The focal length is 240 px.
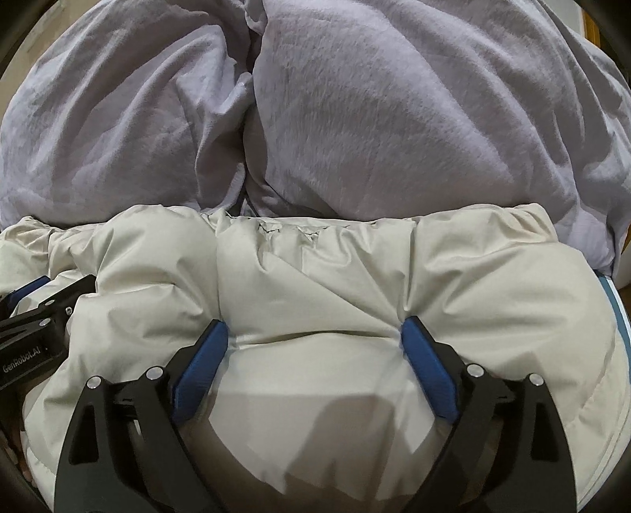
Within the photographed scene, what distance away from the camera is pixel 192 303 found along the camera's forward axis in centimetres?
9.9

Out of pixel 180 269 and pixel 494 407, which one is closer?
pixel 494 407

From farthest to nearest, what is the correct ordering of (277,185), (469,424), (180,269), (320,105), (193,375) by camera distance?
(277,185)
(320,105)
(180,269)
(193,375)
(469,424)

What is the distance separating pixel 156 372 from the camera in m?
0.066

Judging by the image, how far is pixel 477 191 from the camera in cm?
12.1

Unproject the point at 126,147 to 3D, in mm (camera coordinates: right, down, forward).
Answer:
(-151, -87, 135)

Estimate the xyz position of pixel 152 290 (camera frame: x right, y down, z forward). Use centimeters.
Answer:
(-7.1, 1.5, 8.9)

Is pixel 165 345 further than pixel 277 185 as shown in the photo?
No

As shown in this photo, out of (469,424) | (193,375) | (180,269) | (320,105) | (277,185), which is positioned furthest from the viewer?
(277,185)

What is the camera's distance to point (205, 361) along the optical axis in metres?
0.084

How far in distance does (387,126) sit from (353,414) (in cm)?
13.9

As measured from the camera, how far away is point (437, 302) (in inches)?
4.01

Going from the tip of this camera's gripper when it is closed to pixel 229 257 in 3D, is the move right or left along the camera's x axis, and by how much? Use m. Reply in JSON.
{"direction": "left", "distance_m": 0.042}

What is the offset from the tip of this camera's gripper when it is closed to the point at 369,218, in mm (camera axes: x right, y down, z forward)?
(36, -62, 31)

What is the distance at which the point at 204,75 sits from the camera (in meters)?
0.133

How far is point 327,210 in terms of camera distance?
0.561ft

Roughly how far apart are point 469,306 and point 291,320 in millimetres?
81

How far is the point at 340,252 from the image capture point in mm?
114

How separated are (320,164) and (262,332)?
0.338 ft

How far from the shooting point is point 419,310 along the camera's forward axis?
4.24 inches

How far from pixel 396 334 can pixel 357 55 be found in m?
0.148

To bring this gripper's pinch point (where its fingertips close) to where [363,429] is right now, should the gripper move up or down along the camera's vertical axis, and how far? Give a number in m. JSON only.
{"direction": "down", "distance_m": 0.031}

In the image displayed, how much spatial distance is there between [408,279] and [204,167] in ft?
0.545

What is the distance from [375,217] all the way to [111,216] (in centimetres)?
23.0

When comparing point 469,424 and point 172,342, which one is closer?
point 469,424

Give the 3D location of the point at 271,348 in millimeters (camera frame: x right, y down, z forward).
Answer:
(-20, 42, 104)

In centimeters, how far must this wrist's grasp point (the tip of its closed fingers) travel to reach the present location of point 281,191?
10.3
